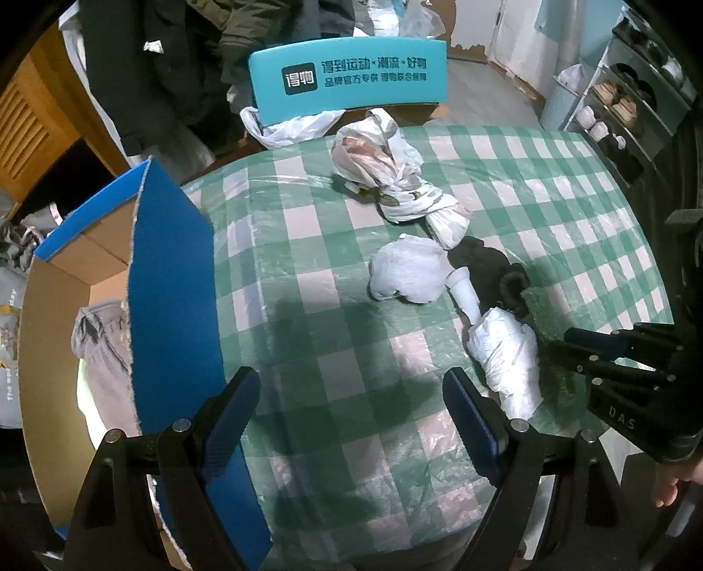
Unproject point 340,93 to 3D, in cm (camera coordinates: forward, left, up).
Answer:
(34.8, 1.5, 33.1)

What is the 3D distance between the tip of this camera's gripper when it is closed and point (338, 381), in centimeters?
7.1

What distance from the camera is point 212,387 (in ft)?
0.553

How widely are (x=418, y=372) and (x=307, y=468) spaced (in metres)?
0.114

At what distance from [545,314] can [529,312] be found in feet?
0.060

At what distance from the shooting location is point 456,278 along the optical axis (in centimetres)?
22.3

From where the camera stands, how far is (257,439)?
17.7cm

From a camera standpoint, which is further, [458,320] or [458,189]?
[458,189]

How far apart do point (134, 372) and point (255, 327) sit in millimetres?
114

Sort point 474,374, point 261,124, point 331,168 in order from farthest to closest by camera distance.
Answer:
point 261,124 → point 331,168 → point 474,374

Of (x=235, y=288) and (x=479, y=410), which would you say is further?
(x=235, y=288)

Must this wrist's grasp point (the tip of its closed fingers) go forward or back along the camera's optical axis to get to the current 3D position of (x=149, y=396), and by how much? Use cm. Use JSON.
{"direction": "back", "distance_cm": 3.3}

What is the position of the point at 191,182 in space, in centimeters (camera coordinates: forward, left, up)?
(25.4, 18.4, 13.2)

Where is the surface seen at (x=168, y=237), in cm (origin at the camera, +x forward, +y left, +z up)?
(15.3, 12.6, 4.1)

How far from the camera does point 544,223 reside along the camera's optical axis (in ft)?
0.841

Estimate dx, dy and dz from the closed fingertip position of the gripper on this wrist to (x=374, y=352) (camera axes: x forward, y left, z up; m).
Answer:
(0.076, -0.019, -0.009)

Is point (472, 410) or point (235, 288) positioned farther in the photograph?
point (235, 288)

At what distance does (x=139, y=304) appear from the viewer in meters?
0.109

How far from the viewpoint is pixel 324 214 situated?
0.802ft

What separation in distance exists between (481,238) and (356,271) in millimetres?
136

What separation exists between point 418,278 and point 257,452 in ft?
0.588

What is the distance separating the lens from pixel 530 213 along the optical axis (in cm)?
26.0

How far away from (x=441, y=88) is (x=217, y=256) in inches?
18.97

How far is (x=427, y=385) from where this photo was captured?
0.200m

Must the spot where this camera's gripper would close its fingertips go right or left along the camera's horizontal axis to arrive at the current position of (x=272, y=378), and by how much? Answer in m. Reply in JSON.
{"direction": "left", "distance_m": 0.058}

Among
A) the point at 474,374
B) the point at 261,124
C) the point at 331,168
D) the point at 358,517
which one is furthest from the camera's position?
the point at 261,124

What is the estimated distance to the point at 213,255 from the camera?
0.762 feet
